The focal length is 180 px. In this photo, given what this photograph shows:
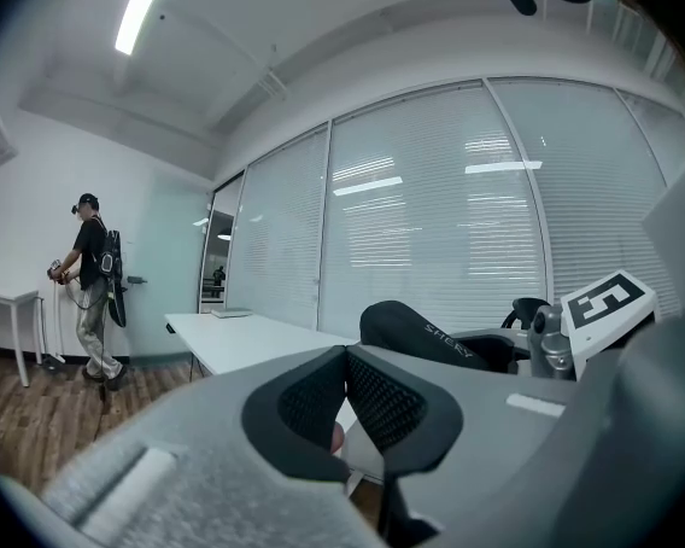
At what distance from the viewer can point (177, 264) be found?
1.943 metres

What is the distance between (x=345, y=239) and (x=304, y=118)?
131.4cm

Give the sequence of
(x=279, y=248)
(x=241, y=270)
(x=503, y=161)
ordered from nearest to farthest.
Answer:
(x=503, y=161), (x=279, y=248), (x=241, y=270)

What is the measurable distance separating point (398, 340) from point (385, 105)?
146.9cm

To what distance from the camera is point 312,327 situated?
104.4 centimetres

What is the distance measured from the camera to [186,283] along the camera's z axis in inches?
81.14

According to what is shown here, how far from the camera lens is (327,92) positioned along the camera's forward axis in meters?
1.221

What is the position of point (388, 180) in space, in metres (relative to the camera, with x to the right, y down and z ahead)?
(0.257, -0.515, 0.909)

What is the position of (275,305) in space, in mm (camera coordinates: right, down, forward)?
(-473, 231, 1249)

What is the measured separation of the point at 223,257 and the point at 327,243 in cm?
225.9

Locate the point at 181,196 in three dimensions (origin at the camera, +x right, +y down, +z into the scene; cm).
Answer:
(-219.6, -100.9, 186.2)

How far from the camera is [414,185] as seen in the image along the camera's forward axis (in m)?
0.839

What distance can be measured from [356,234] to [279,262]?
0.621m

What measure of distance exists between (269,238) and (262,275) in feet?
0.981

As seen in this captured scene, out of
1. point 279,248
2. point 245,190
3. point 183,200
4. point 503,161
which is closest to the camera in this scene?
point 503,161

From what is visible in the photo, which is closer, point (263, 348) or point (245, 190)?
point (263, 348)

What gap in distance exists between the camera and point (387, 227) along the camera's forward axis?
0.898m

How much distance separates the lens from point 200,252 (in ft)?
7.237

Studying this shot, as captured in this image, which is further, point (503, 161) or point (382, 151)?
point (382, 151)

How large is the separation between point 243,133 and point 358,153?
2.179 metres

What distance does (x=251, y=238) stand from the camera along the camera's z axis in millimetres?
1495

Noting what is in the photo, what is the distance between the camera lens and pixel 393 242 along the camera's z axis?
0.878 metres

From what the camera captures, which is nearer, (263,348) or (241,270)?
(263,348)
